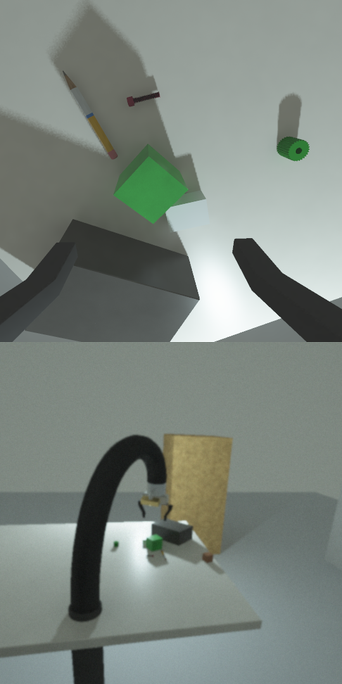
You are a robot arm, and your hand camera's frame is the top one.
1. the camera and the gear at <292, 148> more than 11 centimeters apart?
Yes
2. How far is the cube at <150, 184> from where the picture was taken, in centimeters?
18.4 centimeters from the camera.
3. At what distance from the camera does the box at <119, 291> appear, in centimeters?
Depth: 20.5 centimeters.
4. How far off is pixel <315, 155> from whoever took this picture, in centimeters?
Pixel <315, 155> sits about 25.2 centimeters away.
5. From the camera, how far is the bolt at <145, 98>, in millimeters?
Roughly 198 millimeters from the viewpoint.
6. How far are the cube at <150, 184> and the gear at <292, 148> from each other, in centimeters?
It comes to 15.9 centimeters.
